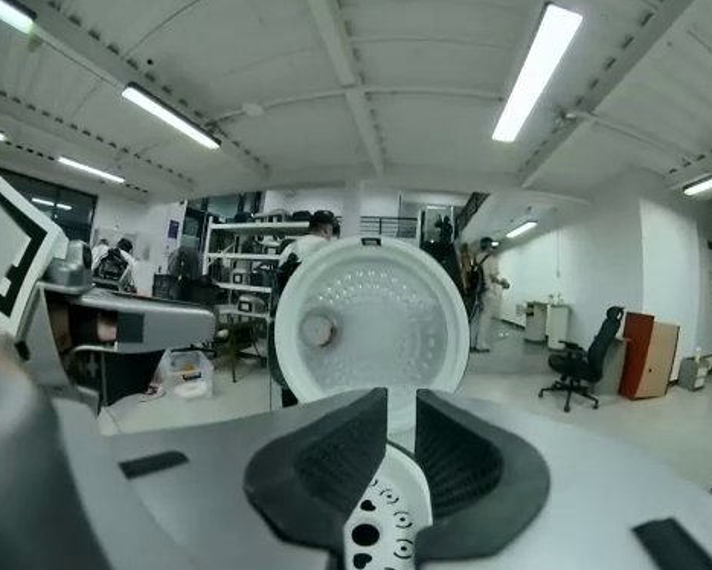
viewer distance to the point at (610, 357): 155 cm
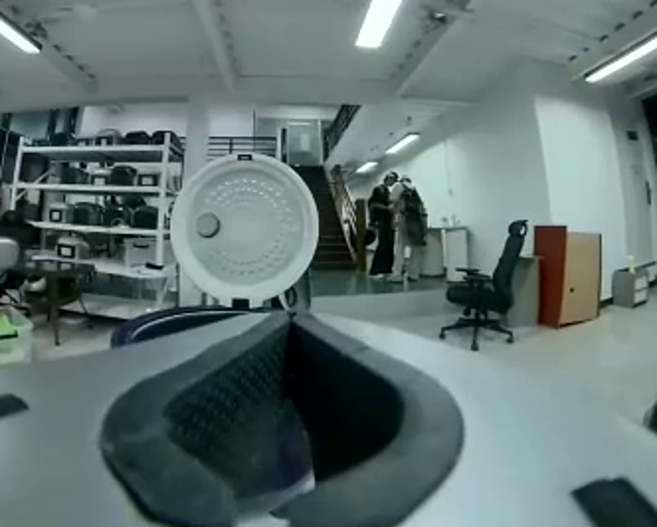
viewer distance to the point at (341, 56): 260 cm
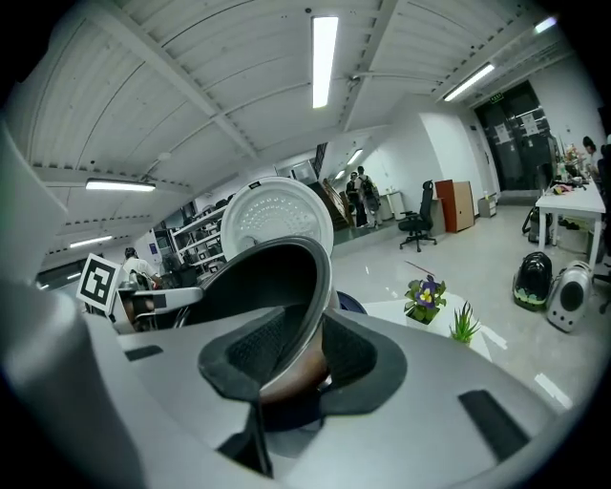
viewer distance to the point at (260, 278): 19 cm
